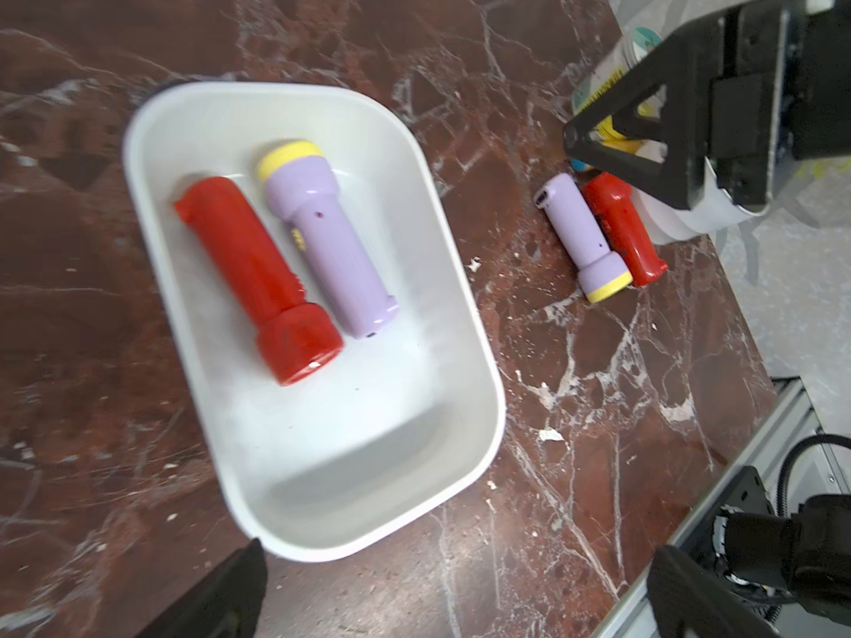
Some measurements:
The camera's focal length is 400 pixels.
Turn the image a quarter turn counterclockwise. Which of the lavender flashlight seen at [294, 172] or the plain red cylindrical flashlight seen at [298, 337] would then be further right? the plain red cylindrical flashlight
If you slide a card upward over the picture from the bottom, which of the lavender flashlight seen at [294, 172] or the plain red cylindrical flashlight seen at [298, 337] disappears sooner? the plain red cylindrical flashlight
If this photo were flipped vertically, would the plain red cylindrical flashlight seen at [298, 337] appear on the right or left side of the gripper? left
